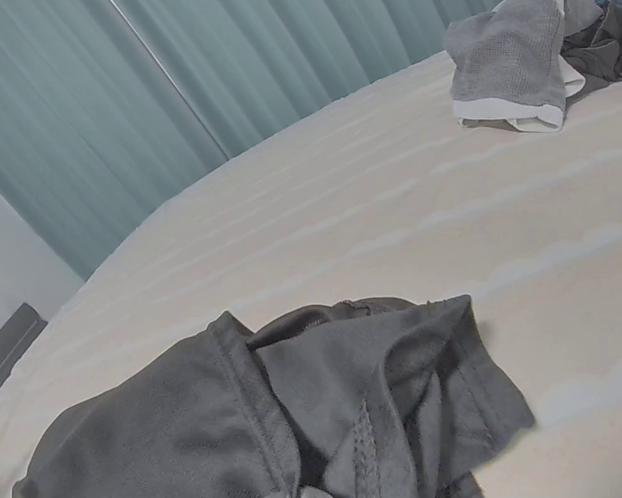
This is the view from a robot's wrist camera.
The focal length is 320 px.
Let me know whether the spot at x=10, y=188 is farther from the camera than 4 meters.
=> no
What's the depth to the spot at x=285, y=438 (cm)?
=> About 11.8 centimeters from the camera.
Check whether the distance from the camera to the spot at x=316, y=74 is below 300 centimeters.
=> yes
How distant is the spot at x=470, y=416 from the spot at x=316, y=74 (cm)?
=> It's about 159.8 centimeters.
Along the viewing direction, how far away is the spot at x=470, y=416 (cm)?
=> Around 11.0 centimeters.
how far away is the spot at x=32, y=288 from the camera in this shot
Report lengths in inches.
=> It's roughly 72.3 inches from the lens.
